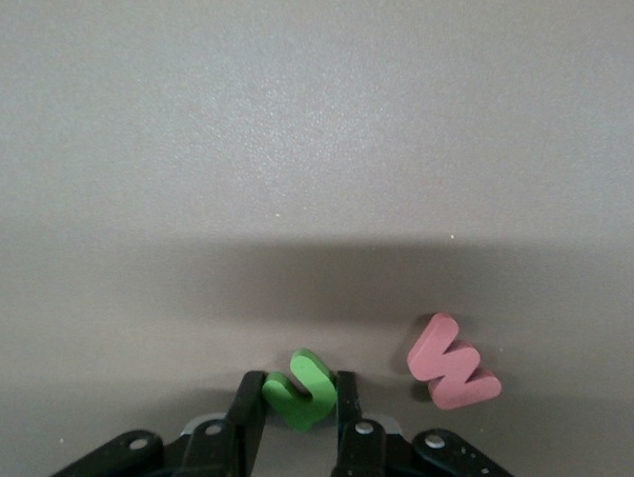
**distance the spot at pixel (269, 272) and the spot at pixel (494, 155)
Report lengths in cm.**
About 9.2 cm apart.

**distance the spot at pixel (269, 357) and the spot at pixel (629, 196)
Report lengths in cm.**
About 14.6 cm apart.

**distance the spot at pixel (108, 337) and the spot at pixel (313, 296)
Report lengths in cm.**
About 8.1 cm apart.

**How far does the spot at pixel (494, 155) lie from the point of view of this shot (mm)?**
Its depth is about 145 mm.

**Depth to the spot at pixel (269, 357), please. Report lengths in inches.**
About 6.1 in from the camera.

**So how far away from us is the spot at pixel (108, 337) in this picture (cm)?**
Maybe 15.7 cm.

